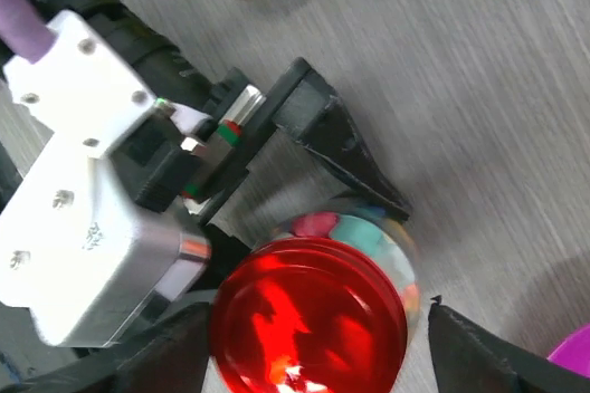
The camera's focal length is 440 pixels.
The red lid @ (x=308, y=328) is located 1.9 cm from the end effector's fingertips.
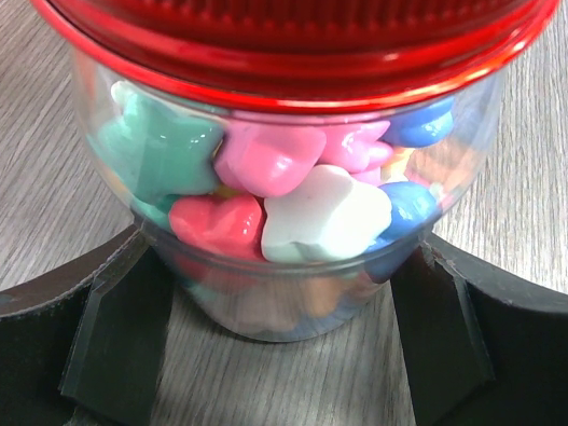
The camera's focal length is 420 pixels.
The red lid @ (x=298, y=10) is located 11.0 cm from the end effector's fingertips.
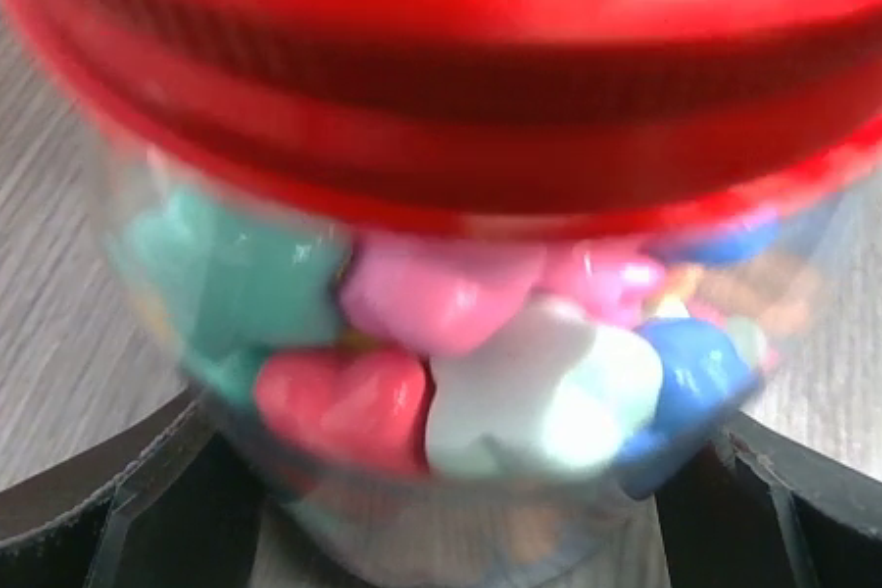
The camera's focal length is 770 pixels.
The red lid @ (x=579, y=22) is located 10.9 cm from the end effector's fingertips.
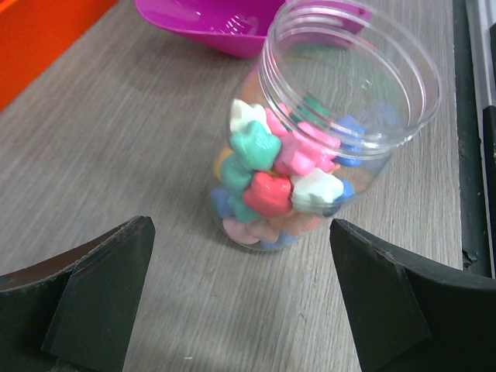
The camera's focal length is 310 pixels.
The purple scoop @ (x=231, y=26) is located 18.6 cm from the end effector's fingertips.
